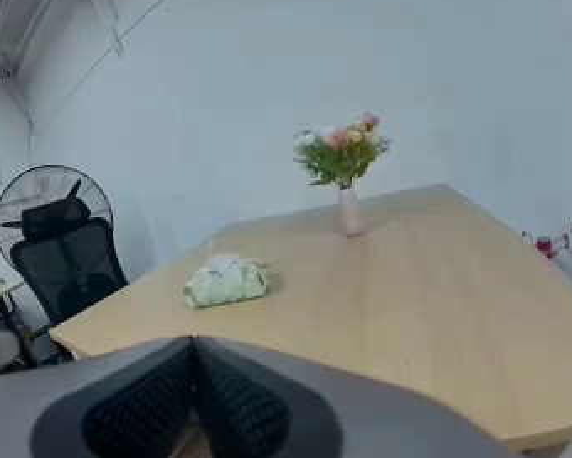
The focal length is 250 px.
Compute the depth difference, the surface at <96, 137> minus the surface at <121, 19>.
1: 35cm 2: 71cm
1
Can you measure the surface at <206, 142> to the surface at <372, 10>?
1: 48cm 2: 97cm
2
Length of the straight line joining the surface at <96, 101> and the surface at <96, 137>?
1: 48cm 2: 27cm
2
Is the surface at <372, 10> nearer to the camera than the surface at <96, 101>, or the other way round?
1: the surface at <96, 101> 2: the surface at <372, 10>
2
